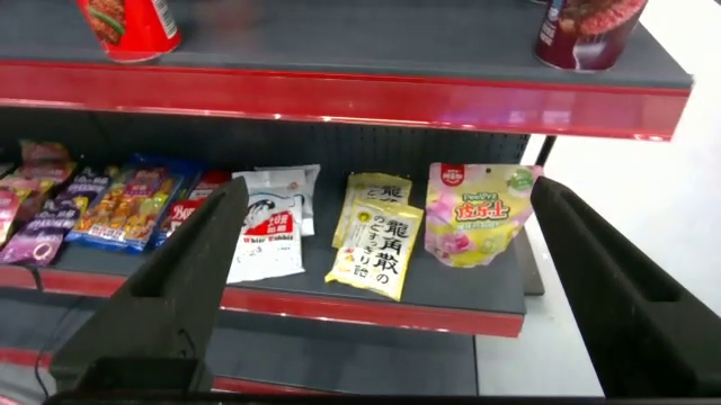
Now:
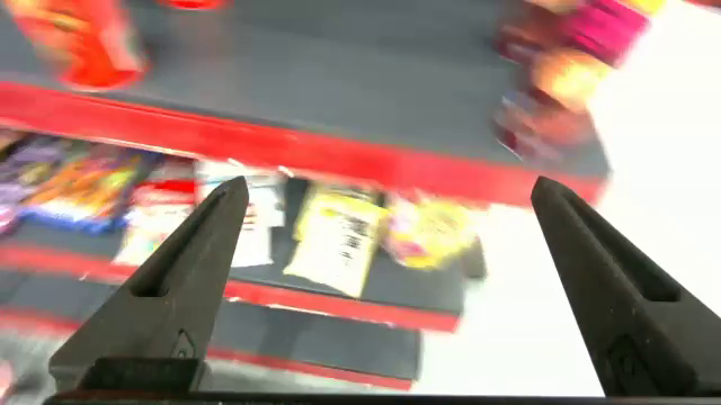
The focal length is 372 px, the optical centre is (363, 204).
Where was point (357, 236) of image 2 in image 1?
[397, 238]
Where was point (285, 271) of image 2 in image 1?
[326, 279]
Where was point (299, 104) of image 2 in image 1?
[331, 53]
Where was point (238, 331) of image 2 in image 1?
[280, 363]
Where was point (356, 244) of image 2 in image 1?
[397, 246]
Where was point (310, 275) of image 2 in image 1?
[351, 280]
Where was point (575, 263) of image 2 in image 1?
on the gripper
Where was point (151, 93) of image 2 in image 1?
[186, 57]
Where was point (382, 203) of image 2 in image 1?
[419, 203]
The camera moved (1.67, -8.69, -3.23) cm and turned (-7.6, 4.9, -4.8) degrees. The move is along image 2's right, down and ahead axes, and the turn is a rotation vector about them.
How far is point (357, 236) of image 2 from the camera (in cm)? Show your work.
Match in image 1: (397, 238)
Lens distortion: small
Corrected for the turn = (397, 238) rotated by (7.6, -4.9, 4.8) degrees = (364, 190)
Disparity in y = 190 - 236 = -46 px
Pixels from centre = 190 - 204 = -14 px
Depth = (focal length * move down - pixels from centre * move ahead) / disparity = (372 * (-8.69) - (-14) * (-3.23)) / (-46) = (-3232.68 - 45.22) / (-46) = -3277.9 / (-46) = 71.3 cm
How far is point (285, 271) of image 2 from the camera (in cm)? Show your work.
Match in image 1: (326, 279)
Lens distortion: small
Corrected for the turn = (326, 279) rotated by (7.6, -4.9, 4.8) degrees = (290, 225)
Disparity in y = 225 - 271 = -46 px
Pixels from centre = 225 - 204 = 21 px
Depth = (focal length * move down - pixels from centre * move ahead) / disparity = (372 * (-8.69) - 21 * (-3.23)) / (-46) = (-3232.68 - (-67.83)) / (-46) = -3164.85 / (-46) = 68.8 cm
